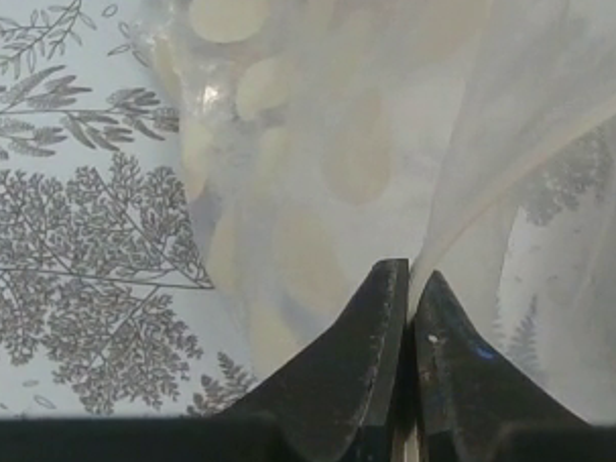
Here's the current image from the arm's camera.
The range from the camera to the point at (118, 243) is 34.2cm.
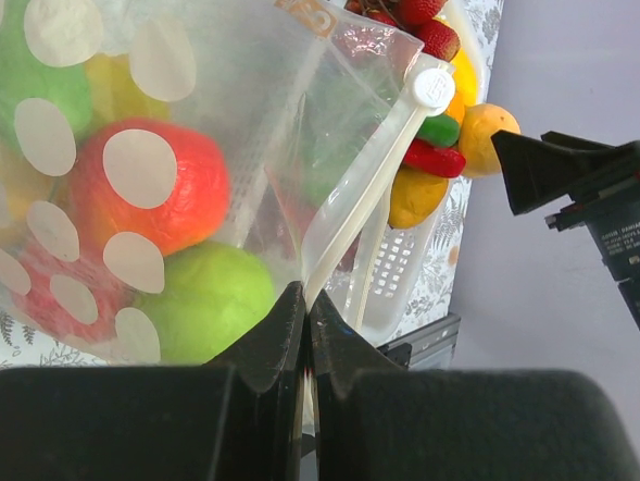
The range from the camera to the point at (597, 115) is 69.0cm.
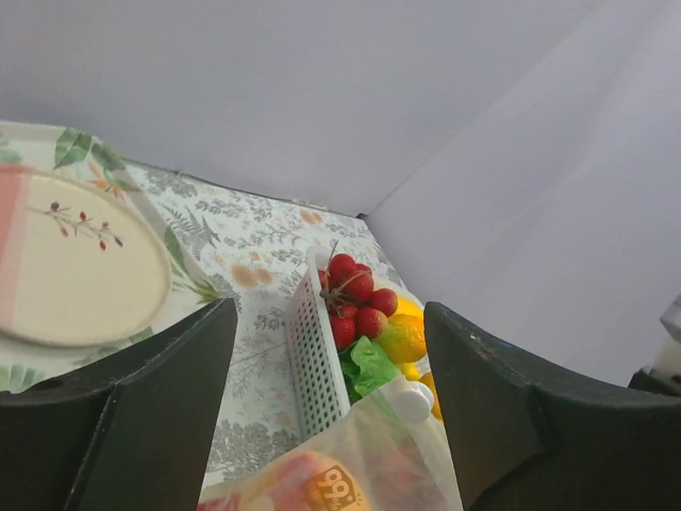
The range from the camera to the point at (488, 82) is 87.1cm.
